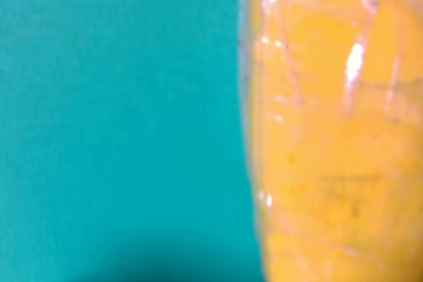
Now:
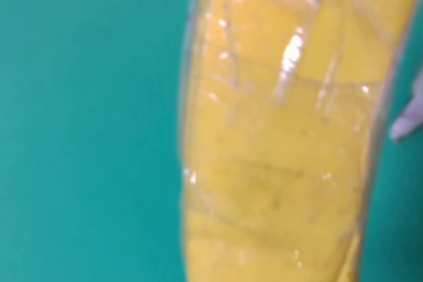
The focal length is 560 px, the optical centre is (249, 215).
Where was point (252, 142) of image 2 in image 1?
moved
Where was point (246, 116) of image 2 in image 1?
moved
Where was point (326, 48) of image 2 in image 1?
moved
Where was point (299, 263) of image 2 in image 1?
moved
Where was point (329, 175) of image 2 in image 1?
moved
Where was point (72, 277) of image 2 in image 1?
out of view
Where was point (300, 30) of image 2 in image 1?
moved
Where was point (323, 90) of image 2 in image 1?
moved
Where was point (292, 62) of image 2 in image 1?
moved
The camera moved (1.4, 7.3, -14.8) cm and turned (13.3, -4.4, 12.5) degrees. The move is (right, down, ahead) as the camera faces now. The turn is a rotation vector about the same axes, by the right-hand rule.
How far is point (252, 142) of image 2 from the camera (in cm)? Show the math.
Match in image 1: it moved, so can't triangulate
Estimated depth ≈ 9.9 cm
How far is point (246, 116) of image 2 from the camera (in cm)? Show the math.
Match in image 1: it moved, so can't triangulate
Estimated depth ≈ 9.8 cm
